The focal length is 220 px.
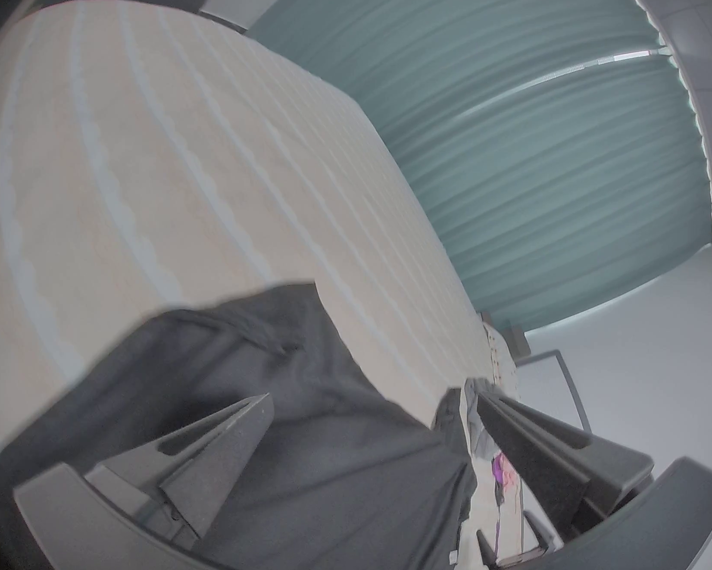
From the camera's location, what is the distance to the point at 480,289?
1.513m

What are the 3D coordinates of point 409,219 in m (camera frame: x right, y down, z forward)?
(0.172, -0.217, 0.703)

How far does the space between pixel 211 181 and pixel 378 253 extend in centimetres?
28.0

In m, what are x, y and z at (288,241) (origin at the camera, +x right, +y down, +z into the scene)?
(-0.071, -0.045, 0.227)

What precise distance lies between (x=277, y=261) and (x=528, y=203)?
5.062 feet

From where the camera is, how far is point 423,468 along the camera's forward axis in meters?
0.241

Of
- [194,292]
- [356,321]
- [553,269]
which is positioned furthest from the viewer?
[553,269]

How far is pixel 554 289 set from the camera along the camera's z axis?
1.287m

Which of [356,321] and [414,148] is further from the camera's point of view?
[414,148]

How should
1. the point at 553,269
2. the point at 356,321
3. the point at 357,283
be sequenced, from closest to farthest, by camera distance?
1. the point at 356,321
2. the point at 357,283
3. the point at 553,269

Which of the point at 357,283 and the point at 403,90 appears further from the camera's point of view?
the point at 403,90

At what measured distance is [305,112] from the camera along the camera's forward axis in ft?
1.292

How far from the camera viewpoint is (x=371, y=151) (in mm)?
692

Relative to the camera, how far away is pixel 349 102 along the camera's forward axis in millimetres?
797

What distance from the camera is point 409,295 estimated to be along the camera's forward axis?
0.437m

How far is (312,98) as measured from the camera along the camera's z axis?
470 mm

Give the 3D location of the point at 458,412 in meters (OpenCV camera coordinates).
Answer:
(0.198, 0.250, 0.370)

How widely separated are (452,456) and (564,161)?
162.6 centimetres

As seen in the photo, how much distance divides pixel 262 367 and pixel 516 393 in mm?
1199

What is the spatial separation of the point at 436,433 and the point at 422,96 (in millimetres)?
1568

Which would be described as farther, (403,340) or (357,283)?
(403,340)

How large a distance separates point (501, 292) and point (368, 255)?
5.034 ft

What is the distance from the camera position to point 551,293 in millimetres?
1308
